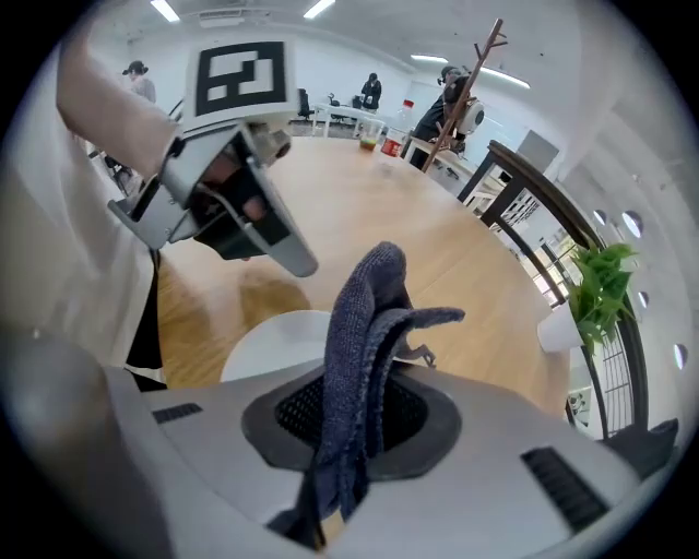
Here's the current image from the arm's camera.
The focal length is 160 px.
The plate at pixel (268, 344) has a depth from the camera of 134 mm.
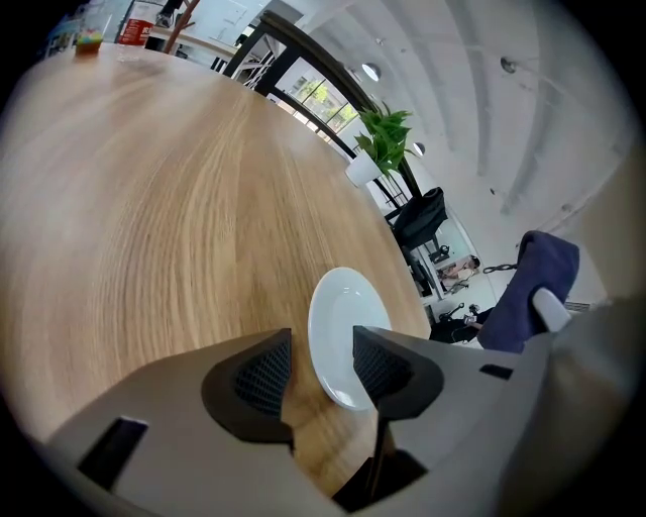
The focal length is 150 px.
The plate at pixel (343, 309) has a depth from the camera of 145 mm.
